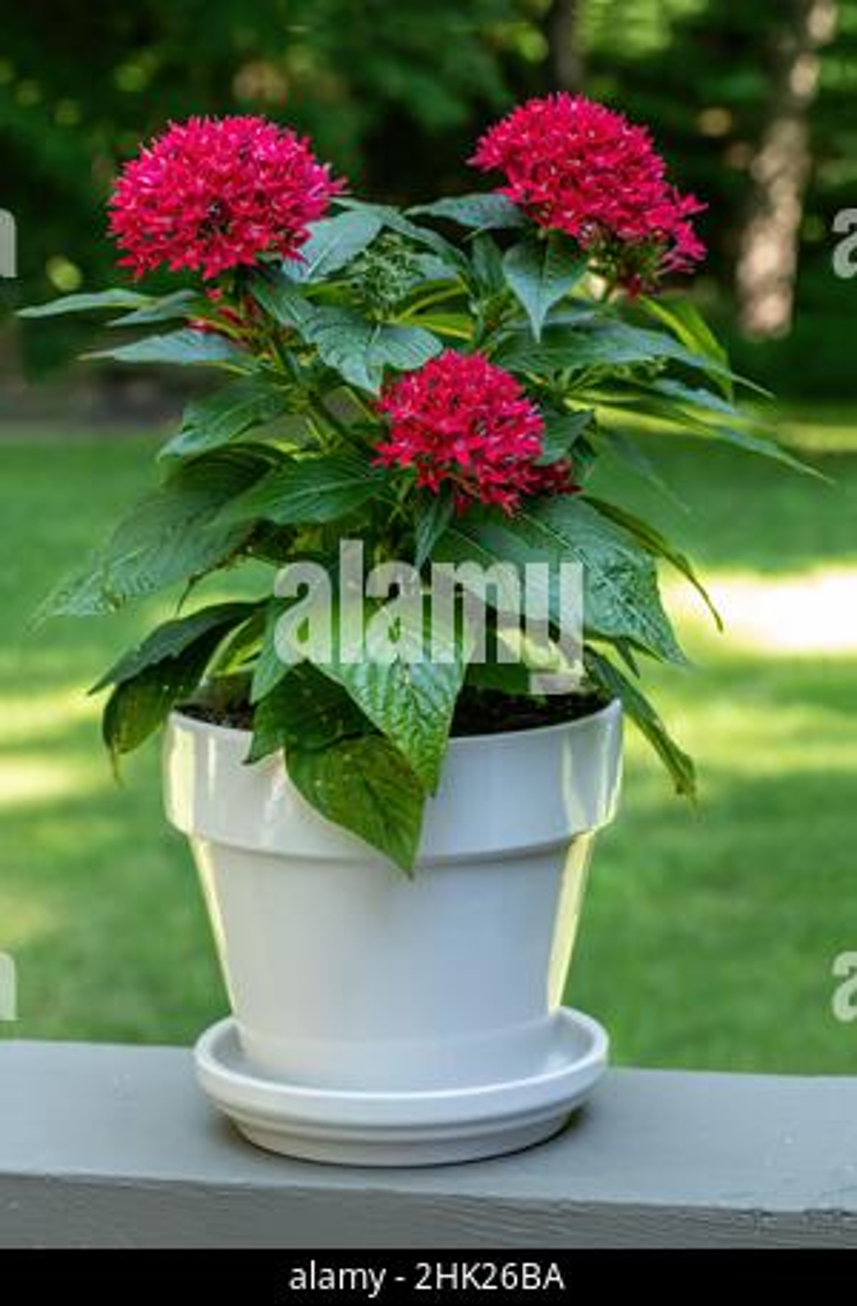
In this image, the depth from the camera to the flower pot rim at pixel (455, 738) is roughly 131 centimeters.
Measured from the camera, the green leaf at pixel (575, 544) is 131 centimeters away.
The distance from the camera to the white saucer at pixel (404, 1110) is 132 centimeters.
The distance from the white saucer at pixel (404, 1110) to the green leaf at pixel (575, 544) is 22 centimeters.
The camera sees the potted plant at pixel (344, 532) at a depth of 135 centimeters.
